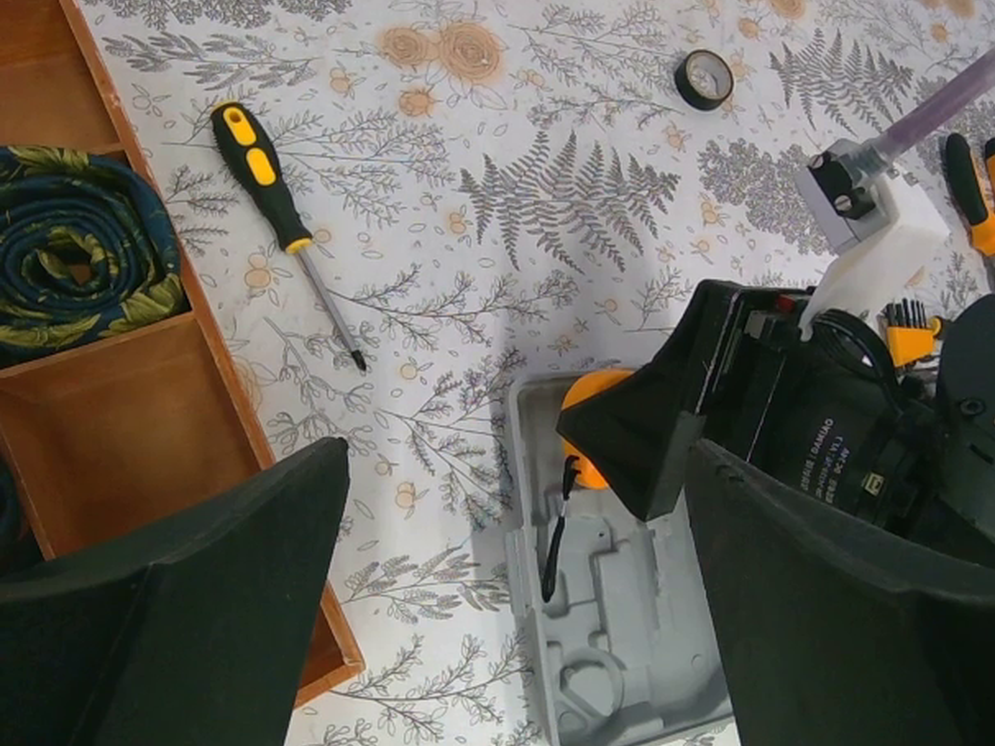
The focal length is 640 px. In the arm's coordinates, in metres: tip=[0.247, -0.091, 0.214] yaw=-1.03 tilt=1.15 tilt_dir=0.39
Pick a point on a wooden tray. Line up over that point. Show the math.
Wooden tray: at (125, 429)
Where the gripper would land: (395, 498)
Gap right in the image ≈ -0.129 m
Gap up in the image ≈ 0.028 m
Image right, in the arm's axes = (cos(yaw), sin(yaw)) = (cos(-1.03), sin(-1.03)) = (0.515, -0.857)
Image up, in the arm's axes = (-sin(yaw), cos(yaw)) = (0.857, 0.515)
Move = gap right * image right + gap up * image up = -0.129 * (0.515, -0.857) + 0.028 * (0.857, 0.515) = (-0.042, 0.125) m
Goal = tip + move = (0.247, -0.091) + (-0.042, 0.125) = (0.205, 0.034) m
Length of the move = sqrt((-0.042)^2 + 0.125^2) = 0.132 m
Lined up before moving (within 0.02 m)? 0.132 >= 0.02, so no
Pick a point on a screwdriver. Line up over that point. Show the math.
Screwdriver: at (242, 142)
Where the gripper would land: (395, 498)
Gap right in the image ≈ -0.091 m
Gap up in the image ≈ 0.176 m
Image right, in the arm's axes = (cos(yaw), sin(yaw)) = (cos(-1.03), sin(-1.03)) = (0.515, -0.857)
Image up, in the arm's axes = (-sin(yaw), cos(yaw)) = (0.857, 0.515)
Move = gap right * image right + gap up * image up = -0.091 * (0.515, -0.857) + 0.176 * (0.857, 0.515) = (0.104, 0.169) m
Goal = tip + move = (0.247, -0.091) + (0.104, 0.169) = (0.351, 0.078) m
Length of the move = sqrt(0.104^2 + 0.169^2) = 0.198 m
Lined up before moving (within 0.02 m)? 0.198 >= 0.02, so no
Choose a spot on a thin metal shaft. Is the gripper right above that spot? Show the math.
Thin metal shaft: at (304, 257)
Where the gripper would land: (395, 498)
Gap right in the image ≈ -0.056 m
Gap up in the image ≈ 0.126 m
Image right, in the arm's axes = (cos(yaw), sin(yaw)) = (cos(-1.03), sin(-1.03)) = (0.515, -0.857)
Image up, in the arm's axes = (-sin(yaw), cos(yaw)) = (0.857, 0.515)
Move = gap right * image right + gap up * image up = -0.056 * (0.515, -0.857) + 0.126 * (0.857, 0.515) = (0.079, 0.113) m
Goal = tip + move = (0.247, -0.091) + (0.079, 0.113) = (0.326, 0.022) m
Length of the move = sqrt(0.079^2 + 0.113^2) = 0.138 m
Lined up (within 0.02 m)? 0.138 >= 0.02, so no
